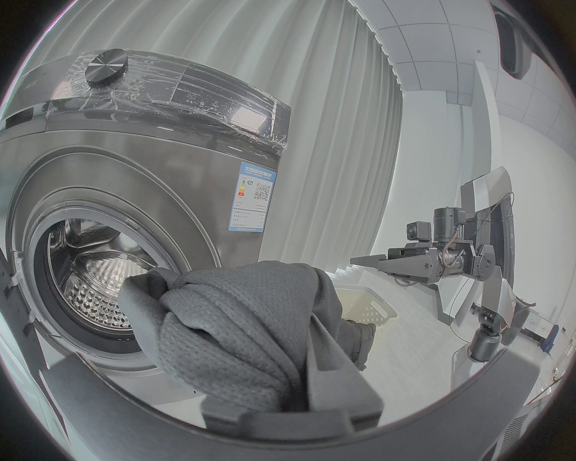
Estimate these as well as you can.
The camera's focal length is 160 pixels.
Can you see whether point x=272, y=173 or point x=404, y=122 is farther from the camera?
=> Looks like point x=404, y=122.
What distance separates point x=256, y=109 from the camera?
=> The depth is 19.9 centimetres.
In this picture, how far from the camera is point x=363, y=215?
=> Around 158.1 centimetres.
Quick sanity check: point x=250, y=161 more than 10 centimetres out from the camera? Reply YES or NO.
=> YES
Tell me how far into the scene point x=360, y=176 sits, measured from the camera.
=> It's roughly 129.1 centimetres from the lens.
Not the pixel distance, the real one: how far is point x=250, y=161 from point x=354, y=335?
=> Around 53.6 centimetres.
